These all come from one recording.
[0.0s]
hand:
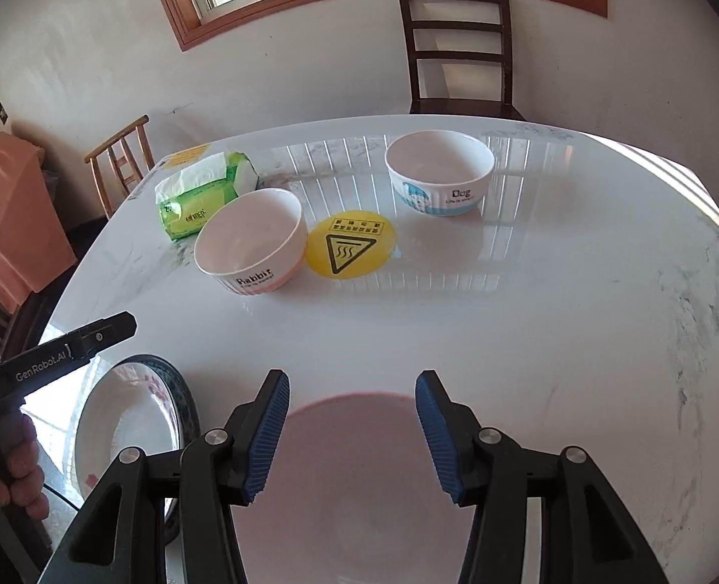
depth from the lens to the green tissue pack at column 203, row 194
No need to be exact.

34 cm

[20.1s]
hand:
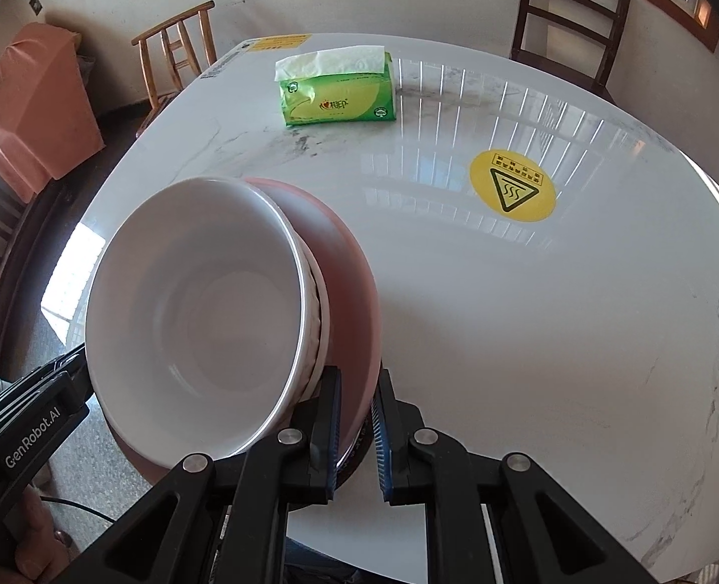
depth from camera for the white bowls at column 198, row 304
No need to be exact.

15 cm

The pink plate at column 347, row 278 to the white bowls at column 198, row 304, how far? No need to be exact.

9 cm

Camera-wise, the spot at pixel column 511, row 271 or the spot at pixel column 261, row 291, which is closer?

the spot at pixel column 261, row 291

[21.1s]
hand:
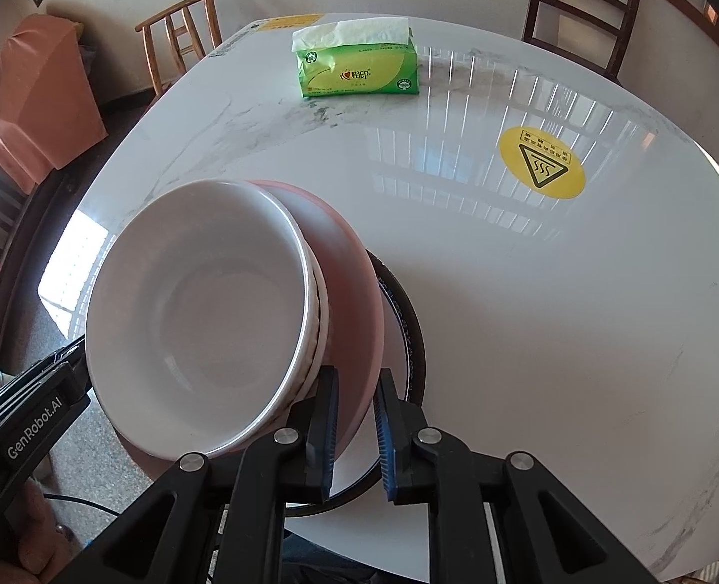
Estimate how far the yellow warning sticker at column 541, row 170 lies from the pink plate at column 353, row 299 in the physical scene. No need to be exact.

25 cm

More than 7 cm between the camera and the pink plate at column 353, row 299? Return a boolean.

true

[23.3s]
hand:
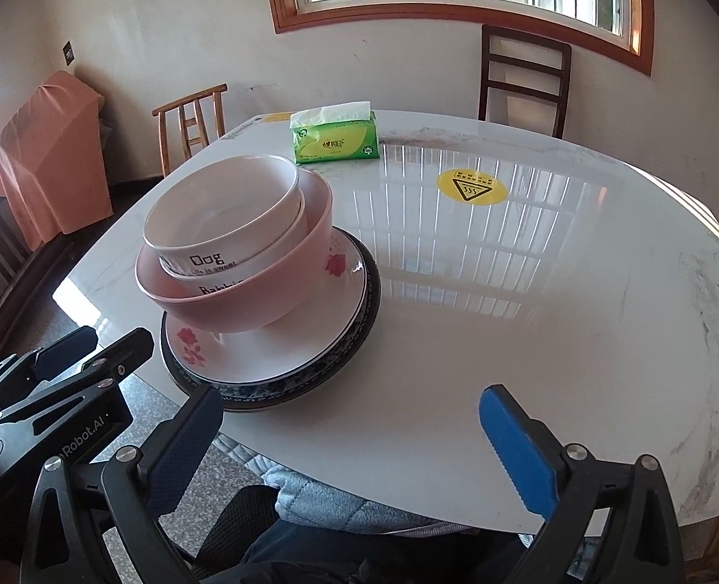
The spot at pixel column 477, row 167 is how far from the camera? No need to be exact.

42 cm

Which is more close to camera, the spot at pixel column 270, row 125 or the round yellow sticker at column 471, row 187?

the round yellow sticker at column 471, row 187

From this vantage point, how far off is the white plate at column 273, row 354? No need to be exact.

22 cm

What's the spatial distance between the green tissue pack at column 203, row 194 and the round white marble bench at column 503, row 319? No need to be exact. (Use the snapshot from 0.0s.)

37 cm

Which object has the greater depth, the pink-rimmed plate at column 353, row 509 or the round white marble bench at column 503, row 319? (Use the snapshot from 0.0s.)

the round white marble bench

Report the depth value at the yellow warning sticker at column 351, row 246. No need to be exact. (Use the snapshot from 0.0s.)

32 cm

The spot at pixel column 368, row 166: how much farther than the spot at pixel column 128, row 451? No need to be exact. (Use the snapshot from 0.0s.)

34 cm

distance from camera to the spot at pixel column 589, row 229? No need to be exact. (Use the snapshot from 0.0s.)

28 cm

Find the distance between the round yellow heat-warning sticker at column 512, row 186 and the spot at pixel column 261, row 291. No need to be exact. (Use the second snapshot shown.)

27 cm

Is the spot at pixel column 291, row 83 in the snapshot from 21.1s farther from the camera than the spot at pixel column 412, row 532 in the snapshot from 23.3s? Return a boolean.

true

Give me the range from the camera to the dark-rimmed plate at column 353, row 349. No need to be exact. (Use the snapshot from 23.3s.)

20 cm

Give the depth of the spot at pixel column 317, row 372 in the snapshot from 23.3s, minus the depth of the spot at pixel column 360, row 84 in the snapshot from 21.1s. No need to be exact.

-9 cm

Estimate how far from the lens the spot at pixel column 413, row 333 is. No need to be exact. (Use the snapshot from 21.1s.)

17 cm

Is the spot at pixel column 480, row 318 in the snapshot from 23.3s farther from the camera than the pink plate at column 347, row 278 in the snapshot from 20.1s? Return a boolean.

true

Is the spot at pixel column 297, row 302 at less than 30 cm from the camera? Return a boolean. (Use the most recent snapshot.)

true

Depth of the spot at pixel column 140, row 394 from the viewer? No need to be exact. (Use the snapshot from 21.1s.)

11 cm

